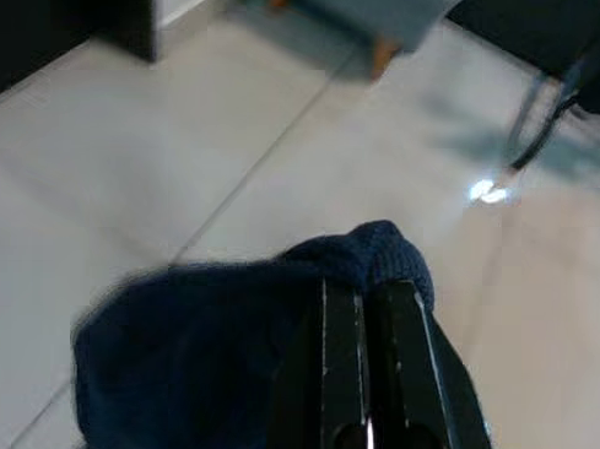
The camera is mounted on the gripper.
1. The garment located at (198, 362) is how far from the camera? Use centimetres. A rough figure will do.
13 centimetres
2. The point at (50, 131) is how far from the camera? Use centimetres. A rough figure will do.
87 centimetres
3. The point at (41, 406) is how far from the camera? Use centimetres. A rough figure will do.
70 centimetres
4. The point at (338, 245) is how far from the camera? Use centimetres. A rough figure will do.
10 centimetres
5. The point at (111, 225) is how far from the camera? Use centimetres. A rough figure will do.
83 centimetres
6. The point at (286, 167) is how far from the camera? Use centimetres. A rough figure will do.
98 centimetres
